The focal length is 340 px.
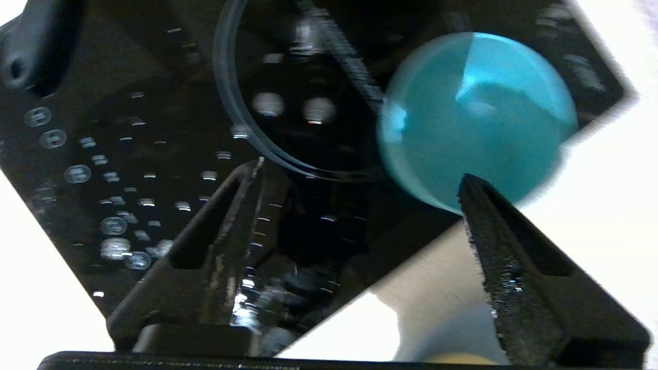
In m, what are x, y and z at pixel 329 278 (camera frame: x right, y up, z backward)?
(-0.001, -0.062, -0.232)

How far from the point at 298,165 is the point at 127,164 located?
116mm

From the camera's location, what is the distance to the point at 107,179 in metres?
0.22

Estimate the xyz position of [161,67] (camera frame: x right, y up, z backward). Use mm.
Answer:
(-114, 83, -225)

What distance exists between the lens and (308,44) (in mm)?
230

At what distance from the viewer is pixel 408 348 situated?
231mm

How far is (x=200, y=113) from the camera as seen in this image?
8.97 inches

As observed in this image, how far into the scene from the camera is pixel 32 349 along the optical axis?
0.22 metres

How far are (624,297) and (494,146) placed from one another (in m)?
0.15

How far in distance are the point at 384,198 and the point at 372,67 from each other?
0.303 ft

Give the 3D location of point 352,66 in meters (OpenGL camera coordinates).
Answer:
(0.015, 0.086, -0.232)

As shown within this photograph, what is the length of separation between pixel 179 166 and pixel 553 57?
0.27 meters

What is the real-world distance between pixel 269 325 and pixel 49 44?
0.763 ft

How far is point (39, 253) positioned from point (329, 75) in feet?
0.75

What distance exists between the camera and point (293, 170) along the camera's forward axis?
0.23 m

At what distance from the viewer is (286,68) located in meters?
0.23

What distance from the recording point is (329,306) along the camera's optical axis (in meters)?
0.23

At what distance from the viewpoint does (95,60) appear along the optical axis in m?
0.22
